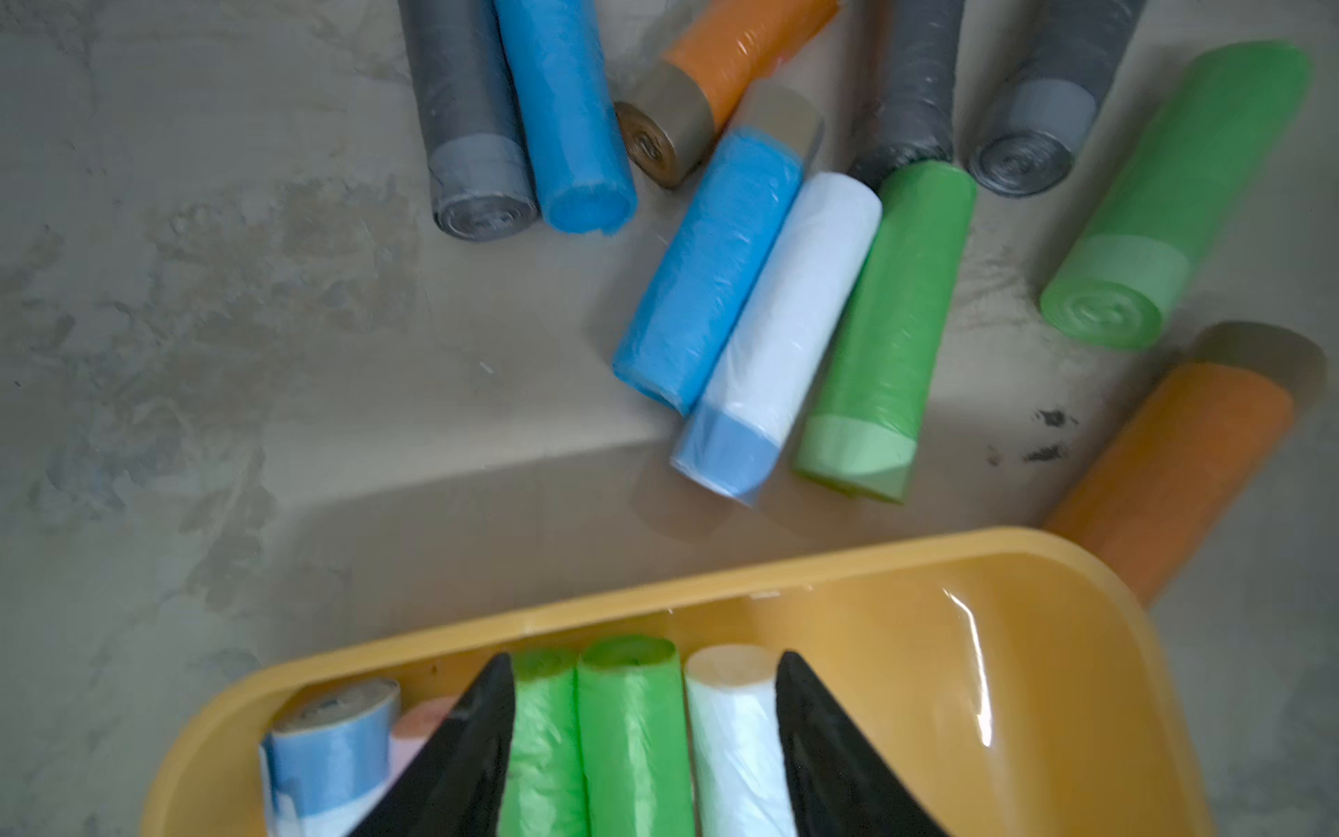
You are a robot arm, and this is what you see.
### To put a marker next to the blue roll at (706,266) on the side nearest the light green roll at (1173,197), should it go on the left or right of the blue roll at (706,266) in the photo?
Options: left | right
right

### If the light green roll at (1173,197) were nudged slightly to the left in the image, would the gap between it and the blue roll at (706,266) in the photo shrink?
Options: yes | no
yes

